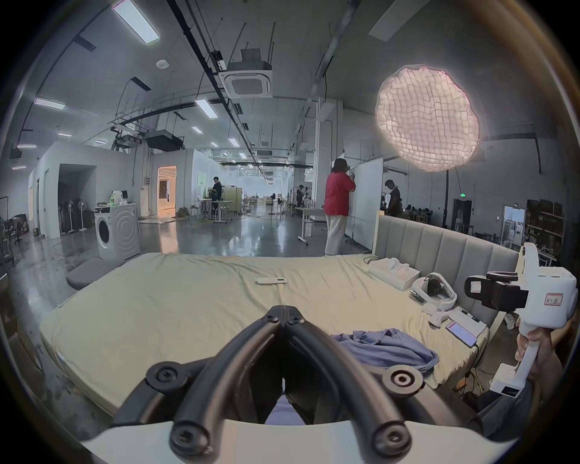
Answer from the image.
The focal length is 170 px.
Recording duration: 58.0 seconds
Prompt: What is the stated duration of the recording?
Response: The stated duration of the recording is 58.0 seconds.

Prompt: Is distance camera to the surface at x=289, y=154 smaller than 4100 mm?
Response: no

Prompt: Tell which is farther away: the point @ x=389, y=347 or the surface at x=357, y=152.
Response: the surface at x=357, y=152

Prompt: Estimate the camera's range to the surface at x=191, y=271. Give it in mm.
Response: 896 mm

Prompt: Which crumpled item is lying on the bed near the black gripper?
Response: A crumpled blue-purple cloth is lying on the bed near the gripper.

Prompt: Seen from the camera, which is farther off, the olive-green sheet @ x=188, y=301 or the surface at x=187, y=118?
Response: the surface at x=187, y=118

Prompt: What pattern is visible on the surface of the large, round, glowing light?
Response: The surface of the light displays an irregular grid of lines resembling a net.

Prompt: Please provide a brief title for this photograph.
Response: Bed in a Spacious Indoor Workspace

